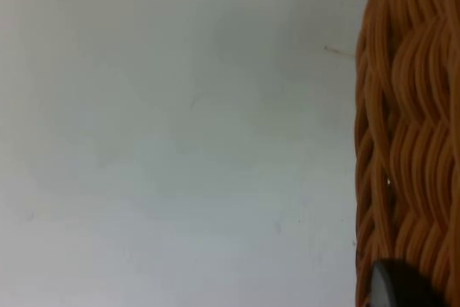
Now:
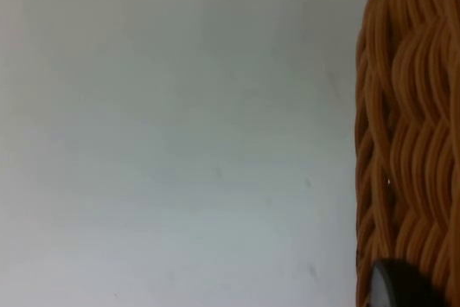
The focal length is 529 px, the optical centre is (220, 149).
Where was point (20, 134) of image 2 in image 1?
[121, 179]
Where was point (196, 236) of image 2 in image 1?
[254, 290]
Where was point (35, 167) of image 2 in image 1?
[129, 210]
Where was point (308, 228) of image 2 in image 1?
[350, 294]
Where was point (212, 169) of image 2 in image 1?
[274, 230]
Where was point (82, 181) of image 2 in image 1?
[166, 227]
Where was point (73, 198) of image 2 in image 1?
[155, 242]
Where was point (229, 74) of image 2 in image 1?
[299, 145]
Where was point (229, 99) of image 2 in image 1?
[296, 167]
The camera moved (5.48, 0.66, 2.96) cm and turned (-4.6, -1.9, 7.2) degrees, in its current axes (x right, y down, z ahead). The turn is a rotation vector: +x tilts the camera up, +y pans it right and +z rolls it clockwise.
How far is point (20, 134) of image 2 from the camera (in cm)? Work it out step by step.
Same point in image 1: (121, 179)
Lens distortion: small
Without the rotation = (121, 179) rotated by (4.6, 1.9, -7.2) degrees = (141, 148)
Parallax in x = 141 - 20 = 121 px
Pixels from centre = 141 - 220 = -79 px
Depth = (focal length * move right - pixels from centre * move ahead) / parallax = (529 * 5.48 - (-79) * 2.96) / 121 = (2898.92 - (-233.84)) / 121 = 3132.76 / 121 = 25.9 cm
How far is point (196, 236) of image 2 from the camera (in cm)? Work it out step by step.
Same point in image 1: (254, 290)
Lens distortion: small
Without the rotation = (254, 290) rotated by (4.6, 1.9, -7.2) degrees = (285, 240)
Parallax in x = 285 - 196 = 89 px
Pixels from centre = 285 - 220 = 65 px
Depth = (focal length * move right - pixels from centre * move ahead) / parallax = (529 * 5.48 - 65 * 2.96) / 89 = (2898.92 - 192.4) / 89 = 2706.52 / 89 = 30.4 cm
